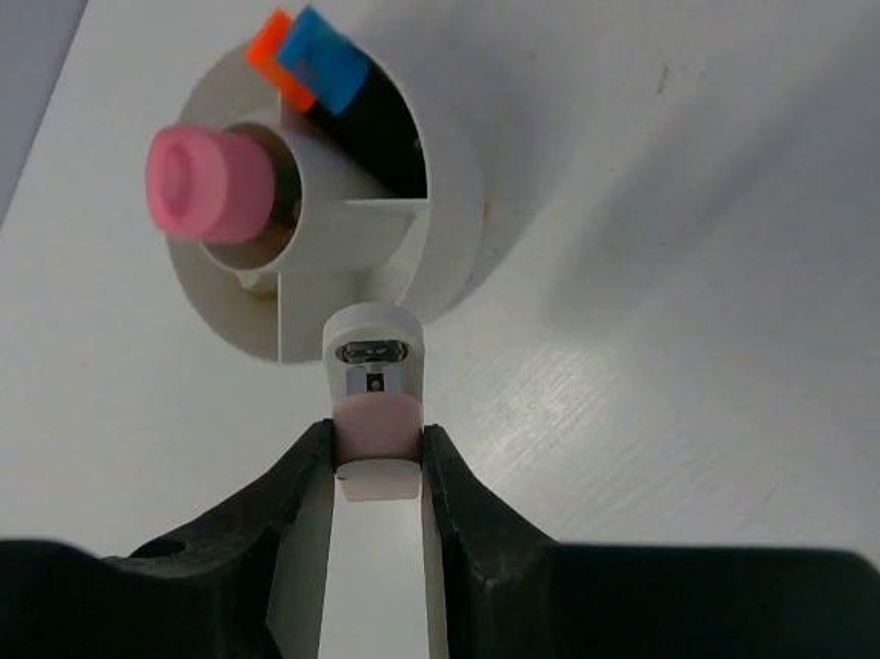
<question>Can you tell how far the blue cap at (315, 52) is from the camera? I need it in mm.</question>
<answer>It's 234 mm away.</answer>
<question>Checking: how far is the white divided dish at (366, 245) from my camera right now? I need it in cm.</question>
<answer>The white divided dish at (366, 245) sits about 27.9 cm away.</answer>
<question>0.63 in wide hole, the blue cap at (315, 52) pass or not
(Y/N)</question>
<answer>N</answer>
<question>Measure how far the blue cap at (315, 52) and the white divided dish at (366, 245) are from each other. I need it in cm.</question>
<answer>approx 8.2 cm</answer>
